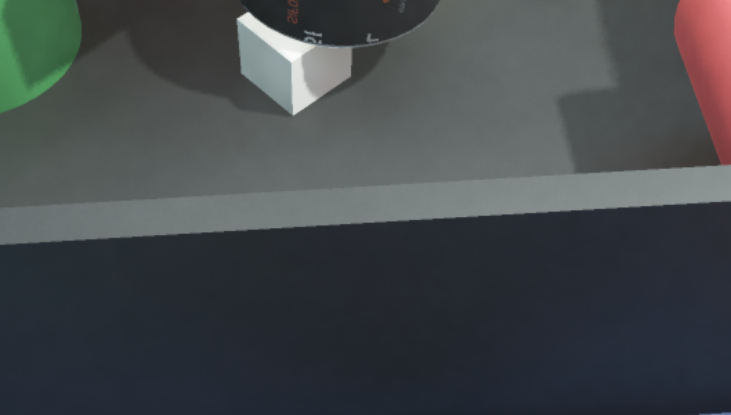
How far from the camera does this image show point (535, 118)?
452mm

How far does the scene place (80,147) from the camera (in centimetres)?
43.6

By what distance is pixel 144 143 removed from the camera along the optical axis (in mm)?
438

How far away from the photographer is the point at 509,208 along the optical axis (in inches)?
10.88

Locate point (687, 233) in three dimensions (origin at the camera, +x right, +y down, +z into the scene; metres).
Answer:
(0.082, 0.007, 0.289)

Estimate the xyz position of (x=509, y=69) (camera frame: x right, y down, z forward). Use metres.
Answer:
(0.060, -0.057, 0.468)

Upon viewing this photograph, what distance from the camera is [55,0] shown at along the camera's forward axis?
0.436 metres

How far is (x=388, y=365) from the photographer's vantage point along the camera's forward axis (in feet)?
1.086

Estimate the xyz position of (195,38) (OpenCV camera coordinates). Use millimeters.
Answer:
(-73, -73, 475)

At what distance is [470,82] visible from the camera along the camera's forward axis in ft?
1.520

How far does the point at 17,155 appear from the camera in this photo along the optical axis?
43.3cm

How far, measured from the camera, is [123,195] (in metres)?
0.422
